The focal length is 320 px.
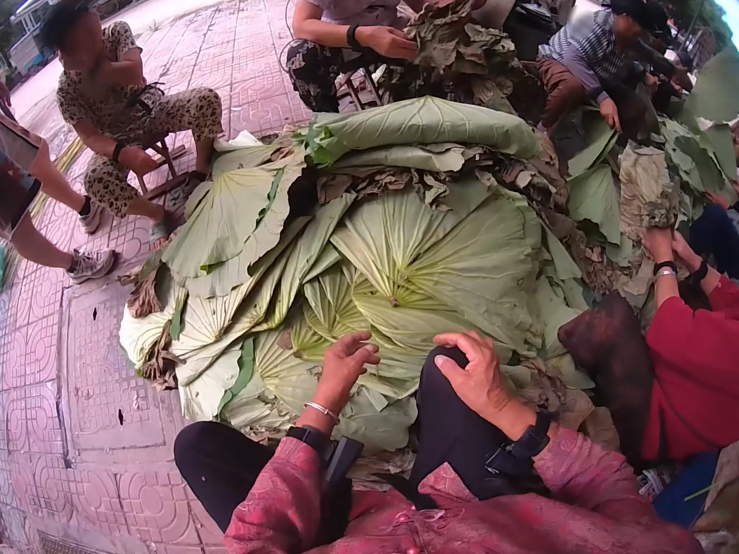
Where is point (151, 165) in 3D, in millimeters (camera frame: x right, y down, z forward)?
(-735, -390, 852)

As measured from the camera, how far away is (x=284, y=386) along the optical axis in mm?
673

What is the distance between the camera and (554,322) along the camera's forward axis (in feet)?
2.487

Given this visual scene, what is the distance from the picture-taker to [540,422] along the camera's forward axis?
0.328 metres

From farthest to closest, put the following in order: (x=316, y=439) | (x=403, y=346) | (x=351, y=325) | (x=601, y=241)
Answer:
(x=601, y=241) > (x=351, y=325) > (x=403, y=346) > (x=316, y=439)

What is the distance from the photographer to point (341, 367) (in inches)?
16.95

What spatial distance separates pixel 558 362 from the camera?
0.739 meters

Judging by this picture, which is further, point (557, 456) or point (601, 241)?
point (601, 241)

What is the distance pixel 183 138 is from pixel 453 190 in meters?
1.322

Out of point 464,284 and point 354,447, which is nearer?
point 354,447

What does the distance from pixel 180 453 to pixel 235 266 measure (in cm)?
47.3

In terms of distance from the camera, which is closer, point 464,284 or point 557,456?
point 557,456

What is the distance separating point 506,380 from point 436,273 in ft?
0.831

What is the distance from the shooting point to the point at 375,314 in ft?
2.000

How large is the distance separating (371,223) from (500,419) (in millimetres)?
498

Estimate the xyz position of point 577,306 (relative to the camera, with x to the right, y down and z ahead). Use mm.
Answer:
(724, 94, 940)

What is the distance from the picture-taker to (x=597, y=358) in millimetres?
555

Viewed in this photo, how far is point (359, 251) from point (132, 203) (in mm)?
808

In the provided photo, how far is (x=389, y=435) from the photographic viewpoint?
65.9 centimetres

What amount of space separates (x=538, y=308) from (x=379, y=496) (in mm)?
632

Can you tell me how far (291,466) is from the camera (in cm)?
33.0

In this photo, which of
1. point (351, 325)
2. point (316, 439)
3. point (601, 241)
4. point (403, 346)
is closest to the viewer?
point (316, 439)

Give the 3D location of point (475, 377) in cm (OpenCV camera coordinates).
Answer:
(13.0, 12.1, 36.1)
